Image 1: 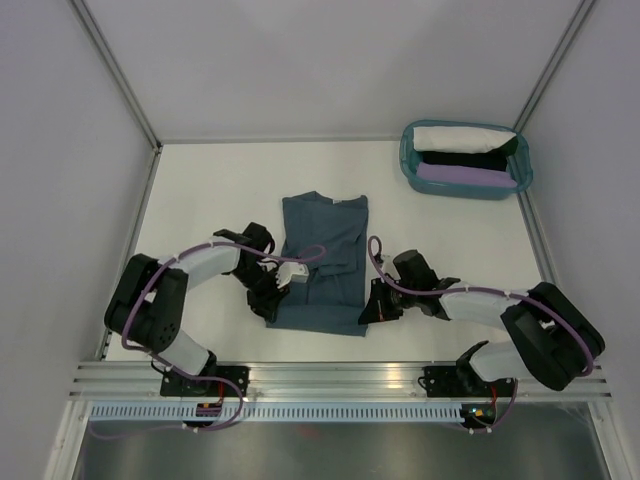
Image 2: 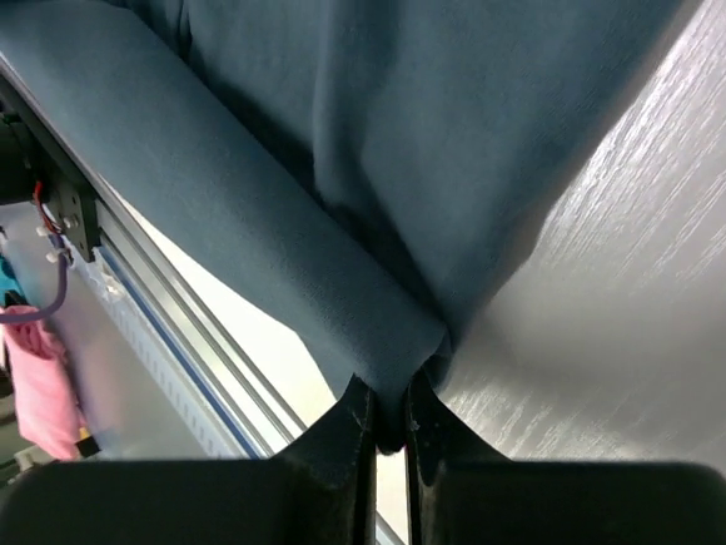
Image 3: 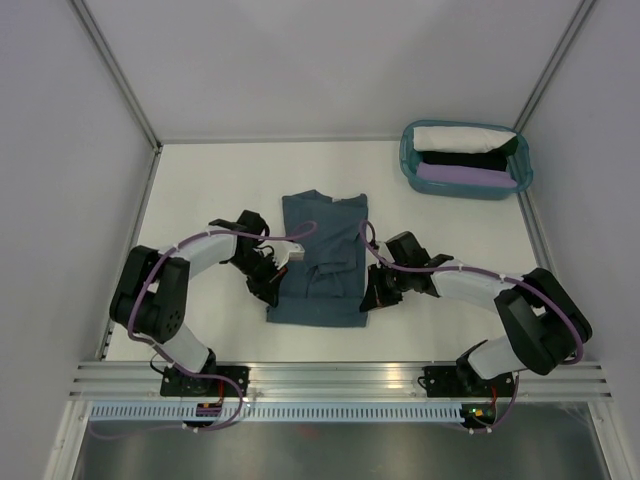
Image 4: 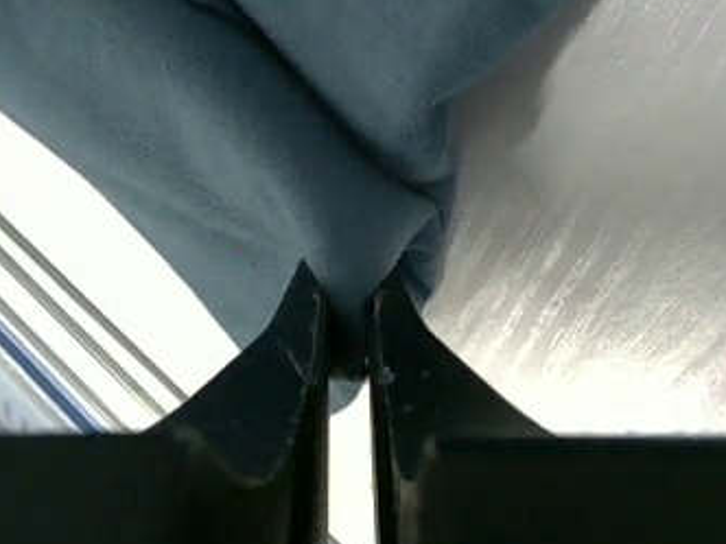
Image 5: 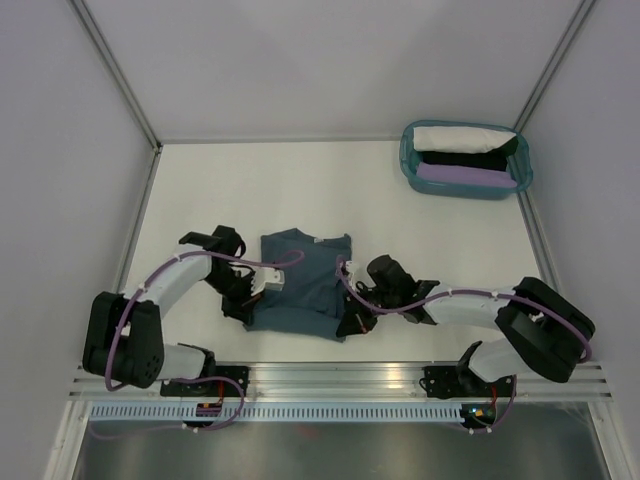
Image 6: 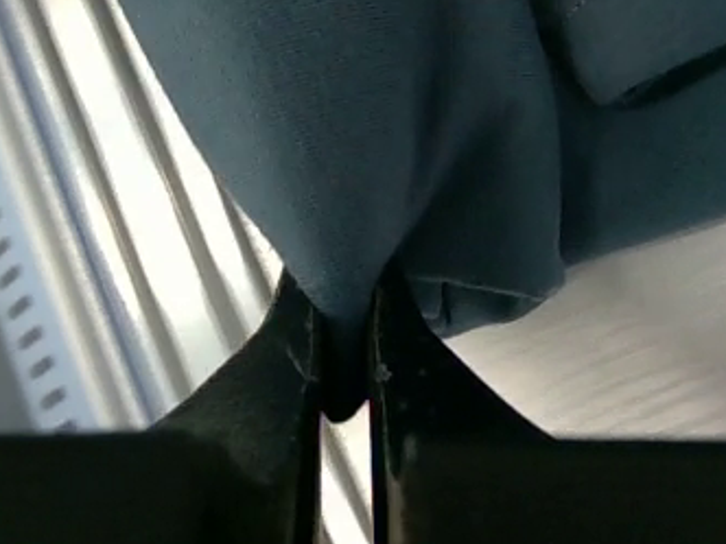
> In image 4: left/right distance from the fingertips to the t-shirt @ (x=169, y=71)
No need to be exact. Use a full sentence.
Relative to the jaws, the side-to-side position of the t-shirt @ (x=169, y=71) is 32 millimetres to the left.
